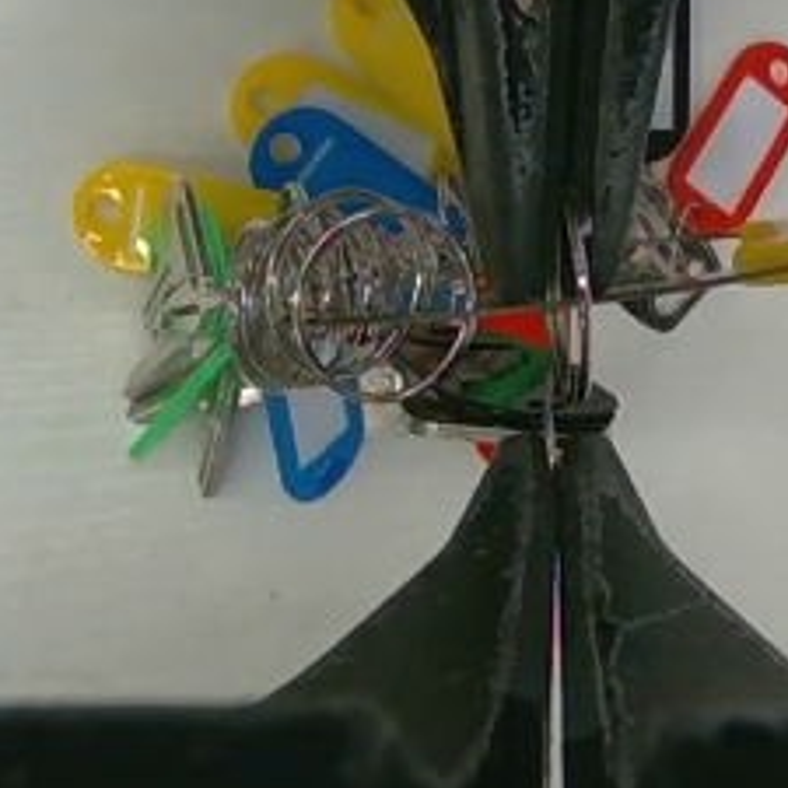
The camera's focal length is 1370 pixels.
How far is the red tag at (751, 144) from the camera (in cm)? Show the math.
Physical size ≈ 2.3 cm
Edge pixels: (698, 113), (780, 161)
Size in the image = √((780 - 698)² + (161 - 113)²) = 95 px
Depth = focal length × physical size / size in the image = 1370 × 2.3 / 95 = 33.2 cm
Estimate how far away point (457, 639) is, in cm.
8.8
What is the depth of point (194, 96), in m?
0.267
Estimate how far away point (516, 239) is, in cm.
13.9
